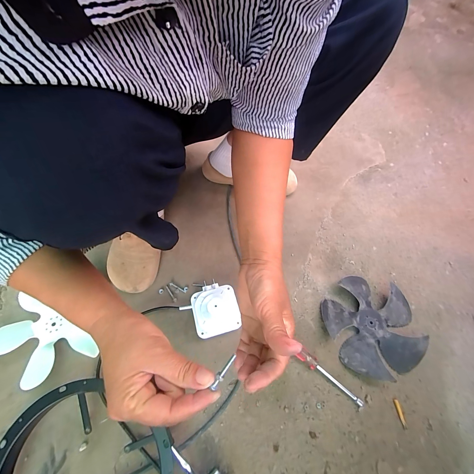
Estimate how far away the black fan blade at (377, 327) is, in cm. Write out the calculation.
Endpoints: (345, 276), (404, 374)
True span ≈ 22.9 cm
Span in the image = √((404 - 345)² + (374 - 276)²) = 114 px
Focal length ≈ 230 px
Distance = focal length · true span / span in the image = 230 · 22.9 / 114 = 46.2 cm
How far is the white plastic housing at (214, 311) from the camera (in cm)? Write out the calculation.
Endpoints: (179, 309), (235, 293)
True span ≈ 11.1 cm
Span in the image = √((235 - 179)² + (309 - 293)²) = 58 px
Distance = focal length · true span / span in the image = 230 · 11.1 / 58 = 44.0 cm
